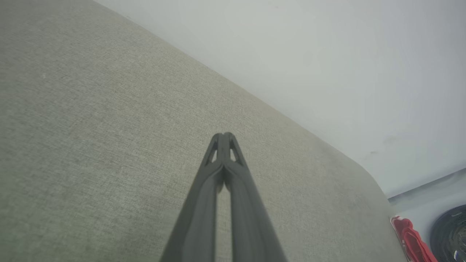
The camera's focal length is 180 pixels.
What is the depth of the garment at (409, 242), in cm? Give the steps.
Physical size ≈ 4.9 cm
Edge pixels: (402, 247), (420, 236)
Size in pixels = √((420 - 402)² + (247 - 236)²) = 21 px
Depth = focal length · physical size / size in pixels = 180 · 4.9 / 21 = 42.0 cm
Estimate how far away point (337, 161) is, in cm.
48.3
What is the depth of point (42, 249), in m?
0.112
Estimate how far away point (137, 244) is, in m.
0.145
